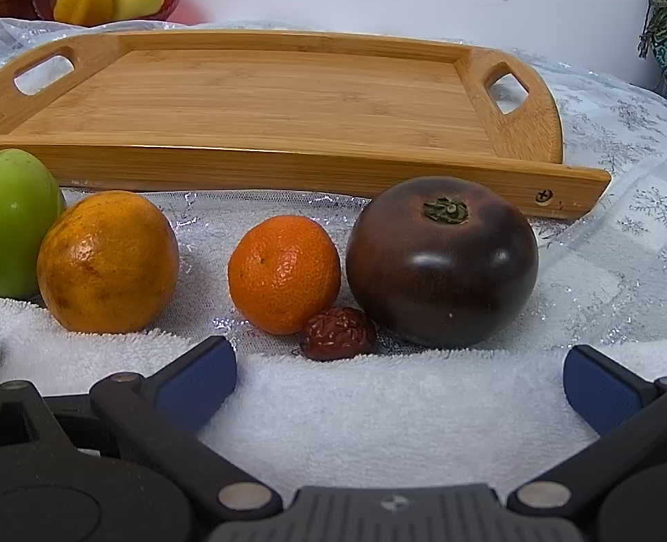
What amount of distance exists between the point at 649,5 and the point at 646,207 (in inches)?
22.04

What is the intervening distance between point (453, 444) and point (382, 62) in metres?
0.343

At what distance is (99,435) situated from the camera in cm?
8.3

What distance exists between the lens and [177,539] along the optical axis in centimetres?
5.2

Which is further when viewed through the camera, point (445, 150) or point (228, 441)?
point (445, 150)

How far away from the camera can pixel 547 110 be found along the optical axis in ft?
0.796

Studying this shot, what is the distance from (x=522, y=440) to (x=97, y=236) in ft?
0.443

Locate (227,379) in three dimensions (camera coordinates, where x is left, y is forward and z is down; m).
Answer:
(0.029, 0.137, 0.030)

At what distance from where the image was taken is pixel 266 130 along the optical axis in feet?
0.884

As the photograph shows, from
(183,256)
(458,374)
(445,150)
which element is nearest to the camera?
(458,374)

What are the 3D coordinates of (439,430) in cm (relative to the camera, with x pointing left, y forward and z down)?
(-2.7, 12.8, 4.2)

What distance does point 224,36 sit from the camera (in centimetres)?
41.0

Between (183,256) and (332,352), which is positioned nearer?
(332,352)

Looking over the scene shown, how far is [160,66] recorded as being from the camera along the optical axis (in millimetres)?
374

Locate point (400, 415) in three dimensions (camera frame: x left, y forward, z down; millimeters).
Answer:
(-17, 132, 39)

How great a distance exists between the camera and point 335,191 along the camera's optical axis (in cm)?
21.9

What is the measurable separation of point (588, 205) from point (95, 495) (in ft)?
0.730

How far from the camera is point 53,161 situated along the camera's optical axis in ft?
0.722

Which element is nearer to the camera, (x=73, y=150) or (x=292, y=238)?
(x=292, y=238)

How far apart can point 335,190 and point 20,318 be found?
5.49 inches

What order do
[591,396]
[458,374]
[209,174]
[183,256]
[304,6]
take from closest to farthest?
[591,396]
[458,374]
[183,256]
[209,174]
[304,6]

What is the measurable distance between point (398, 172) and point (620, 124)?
0.844 feet

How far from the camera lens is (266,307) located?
161 mm
